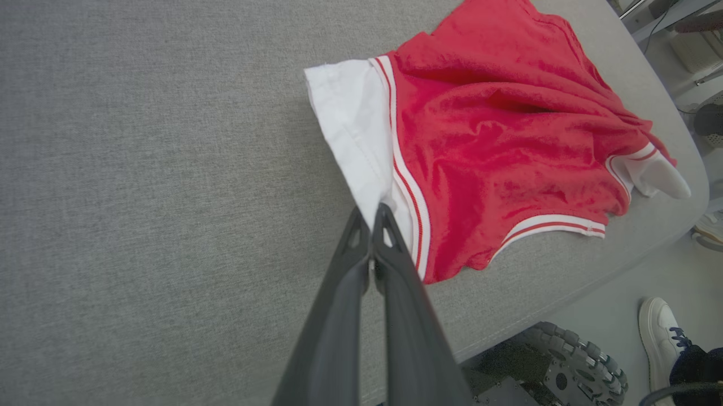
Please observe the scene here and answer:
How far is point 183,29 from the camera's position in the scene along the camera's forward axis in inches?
7.35

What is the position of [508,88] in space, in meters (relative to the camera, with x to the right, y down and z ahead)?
(0.130, -0.092, 0.239)

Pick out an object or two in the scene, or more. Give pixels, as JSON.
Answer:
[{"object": "white sleeve", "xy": [355, 123]}]

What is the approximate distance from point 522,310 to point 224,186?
24.8cm

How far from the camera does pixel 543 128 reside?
248 mm

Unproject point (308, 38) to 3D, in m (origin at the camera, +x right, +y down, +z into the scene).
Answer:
(-0.041, -0.123, 0.215)

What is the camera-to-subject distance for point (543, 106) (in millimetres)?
258

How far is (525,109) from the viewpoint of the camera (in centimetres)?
25.6

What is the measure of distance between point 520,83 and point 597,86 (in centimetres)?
15.0

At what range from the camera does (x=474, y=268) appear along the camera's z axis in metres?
0.20

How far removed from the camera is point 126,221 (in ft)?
0.49

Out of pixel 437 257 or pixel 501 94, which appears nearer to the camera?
pixel 437 257

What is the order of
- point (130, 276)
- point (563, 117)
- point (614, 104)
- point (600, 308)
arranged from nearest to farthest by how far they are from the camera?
1. point (130, 276)
2. point (563, 117)
3. point (614, 104)
4. point (600, 308)

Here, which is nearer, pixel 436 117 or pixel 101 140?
pixel 101 140

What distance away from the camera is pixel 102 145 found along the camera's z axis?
15.3cm

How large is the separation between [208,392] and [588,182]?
34.6 cm

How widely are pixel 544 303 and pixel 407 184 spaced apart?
169 mm

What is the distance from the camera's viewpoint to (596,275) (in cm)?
26.5
